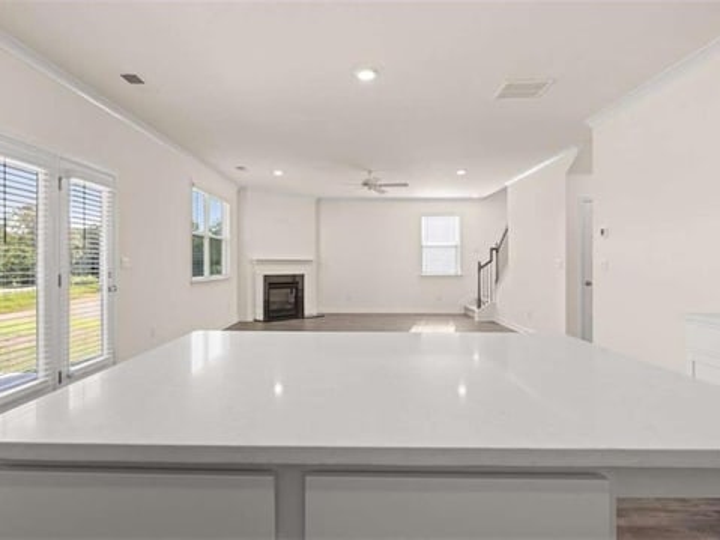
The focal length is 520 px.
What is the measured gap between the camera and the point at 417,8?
2961 millimetres

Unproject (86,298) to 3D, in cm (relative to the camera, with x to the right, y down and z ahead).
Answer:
(-234, 24, 436)

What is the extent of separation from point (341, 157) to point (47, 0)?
14.6 ft

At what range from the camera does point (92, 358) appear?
14.6 feet

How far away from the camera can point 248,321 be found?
10.1 m

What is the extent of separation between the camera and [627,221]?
15.7 ft

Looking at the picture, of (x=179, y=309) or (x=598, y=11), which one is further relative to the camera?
(x=179, y=309)

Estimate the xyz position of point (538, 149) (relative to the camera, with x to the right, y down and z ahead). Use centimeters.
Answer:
(226, -152, 659)

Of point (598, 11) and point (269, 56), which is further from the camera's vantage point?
point (269, 56)

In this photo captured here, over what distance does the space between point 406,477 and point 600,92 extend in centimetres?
457

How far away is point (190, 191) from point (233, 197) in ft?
8.79

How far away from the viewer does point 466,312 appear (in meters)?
11.3

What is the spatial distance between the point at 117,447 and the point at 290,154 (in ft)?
21.1

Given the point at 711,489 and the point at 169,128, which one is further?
the point at 169,128

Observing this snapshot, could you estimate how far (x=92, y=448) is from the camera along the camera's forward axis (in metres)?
0.74

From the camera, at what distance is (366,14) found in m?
3.02

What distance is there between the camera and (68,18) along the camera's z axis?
3065mm

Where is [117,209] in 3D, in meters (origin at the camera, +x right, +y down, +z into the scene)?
(-2.34, -0.58, 4.93)

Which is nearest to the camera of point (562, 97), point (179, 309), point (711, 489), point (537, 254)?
point (711, 489)

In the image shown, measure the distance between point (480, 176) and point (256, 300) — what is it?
485 cm

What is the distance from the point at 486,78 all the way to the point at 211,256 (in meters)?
5.66

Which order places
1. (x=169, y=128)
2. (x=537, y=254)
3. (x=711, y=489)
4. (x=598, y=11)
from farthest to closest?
(x=537, y=254)
(x=169, y=128)
(x=598, y=11)
(x=711, y=489)

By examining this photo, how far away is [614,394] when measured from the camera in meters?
1.01
